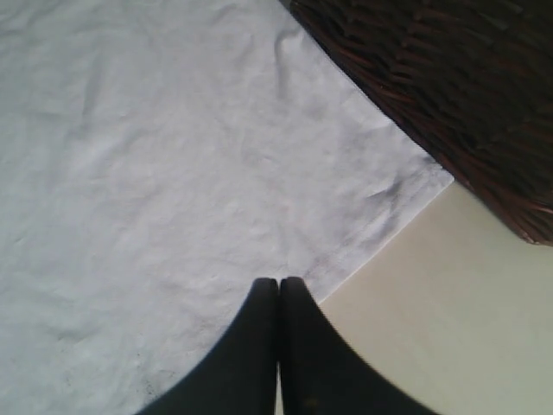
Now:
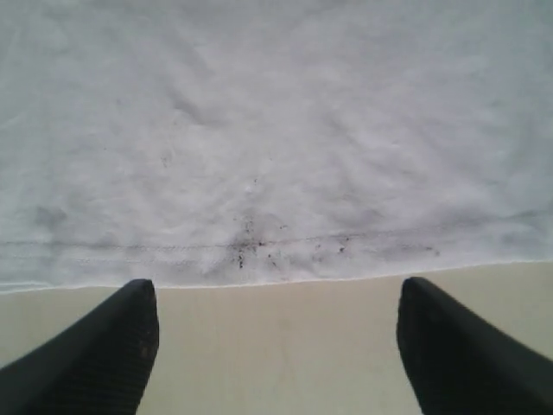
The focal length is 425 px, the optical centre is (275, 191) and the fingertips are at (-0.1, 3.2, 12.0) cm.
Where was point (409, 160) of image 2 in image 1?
[228, 281]
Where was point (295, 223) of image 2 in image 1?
[179, 367]
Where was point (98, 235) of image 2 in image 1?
out of view
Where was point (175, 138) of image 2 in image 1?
[67, 360]
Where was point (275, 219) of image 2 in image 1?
[165, 372]
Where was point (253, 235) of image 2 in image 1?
[155, 393]
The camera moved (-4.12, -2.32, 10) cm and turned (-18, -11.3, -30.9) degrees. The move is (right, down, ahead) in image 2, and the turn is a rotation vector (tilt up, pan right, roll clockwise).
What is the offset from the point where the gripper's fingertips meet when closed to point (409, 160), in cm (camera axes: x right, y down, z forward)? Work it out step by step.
In image 1: (228, 281)
Lens distortion: small
Without the rotation = (228, 281) rotated by (18, 11.3, 30.9) degrees = (305, 138)
Parallax in x = 305 - 409 = -104 px
Pixels from centre = 305 - 275 = 30 px
Depth = (focal length * move right - pixels from centre * move ahead) / parallax = (425 * (-4.12) - 30 * 10) / (-104) = (-1751 - 300) / (-104) = -2051 / (-104) = 19.7 cm
Right of the camera = (x - centre x) * depth / focal length = (409 - 275) * 19.7 / 425 = 6.2 cm
Down from the camera = (y - centre y) * depth / focal length = (160 - 191) * 19.7 / 425 = -1.4 cm
From the fingertips = (right, down, depth) - fingertips = (6.2, -1.4, 19.7) - (-0.1, 3.2, 12.0) = (6.3, -4.6, 7.7) cm
Would closing now pinch that exact spot? no
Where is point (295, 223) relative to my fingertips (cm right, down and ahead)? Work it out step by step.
In image 1: (179, 367)
Lens distortion: small
Without the rotation = (179, 367) rotated by (18, 11.3, 30.9) degrees = (229, 181)
Parallax in x = 229 - 295 = -66 px
Pixels from centre = 229 - 275 = -46 px
Depth = (focal length * move right - pixels from centre * move ahead) / parallax = (425 * (-4.12) - (-46) * 10) / (-66) = (-1751 - (-460)) / (-66) = -1291 / (-66) = 19.6 cm
Right of the camera = (x - centre x) * depth / focal length = (295 - 275) * 19.6 / 425 = 0.9 cm
Down from the camera = (y - centre y) * depth / focal length = (223 - 191) * 19.6 / 425 = 1.5 cm
From the fingertips = (right, down, depth) - fingertips = (0.9, 1.5, 19.6) - (-0.1, 3.2, 12.0) = (1.0, -1.7, 7.6) cm
Would closing now pinch that exact spot? no
